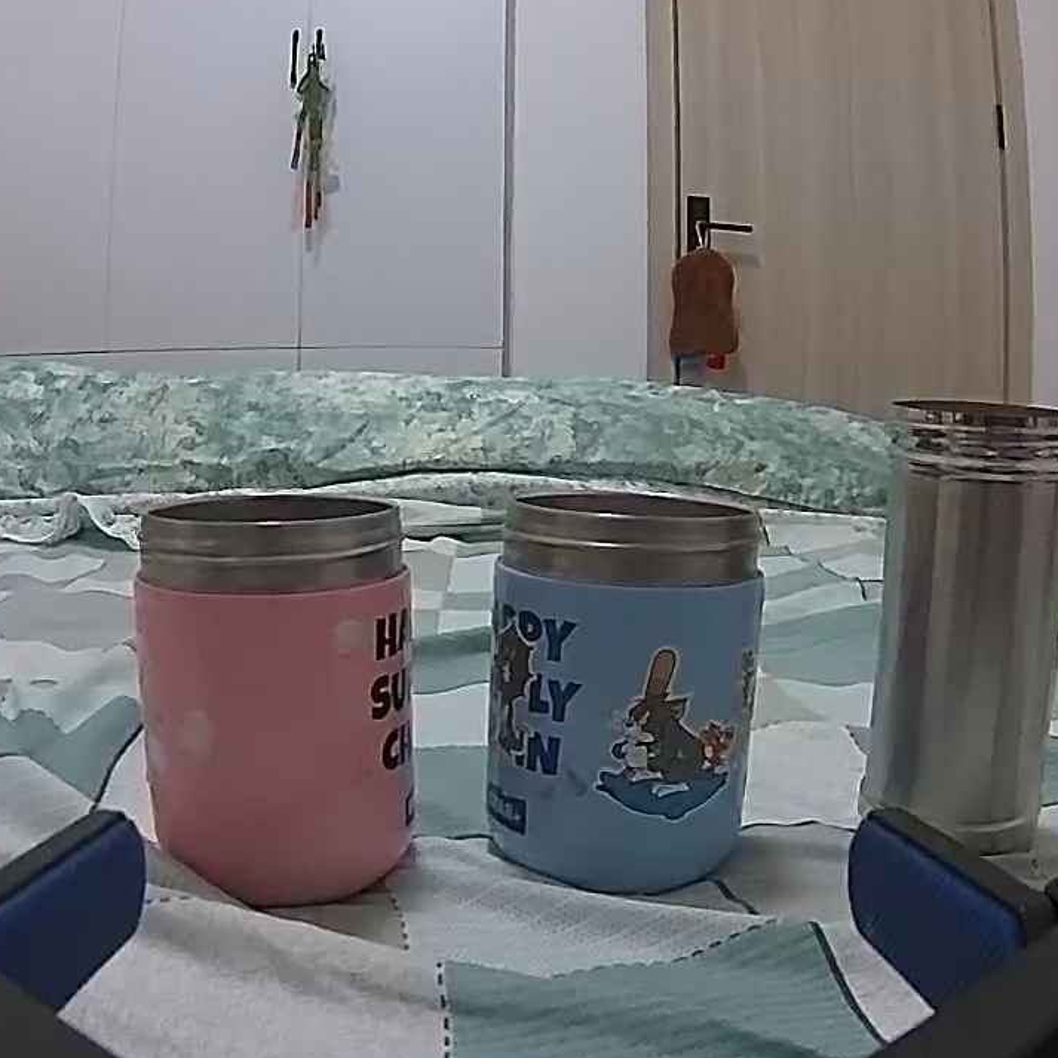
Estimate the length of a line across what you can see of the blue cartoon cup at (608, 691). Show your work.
True size ≈ 7.6 cm
Edges: (491, 684), (753, 701)
Size in pixels = sqrt((753 - 491)^2 + (701 - 684)^2) = 263 px
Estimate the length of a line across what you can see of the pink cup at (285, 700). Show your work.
True size ≈ 7.6 cm
Edges: (142, 702), (409, 699)
Size in pixels = sqrt((409 - 142)^2 + (702 - 699)^2) = 267 px
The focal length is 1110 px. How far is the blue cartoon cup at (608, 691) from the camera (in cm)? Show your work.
Depth = focal length * true size / size in pixels = 1110 * 7.6 / 263 = 32.1 cm
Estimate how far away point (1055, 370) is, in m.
2.310
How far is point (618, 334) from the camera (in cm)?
230.8
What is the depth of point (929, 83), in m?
2.277
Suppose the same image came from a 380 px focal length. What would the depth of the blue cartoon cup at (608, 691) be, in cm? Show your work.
Depth = focal length * true size / size in pixels = 380 * 7.6 / 263 = 11.0 cm
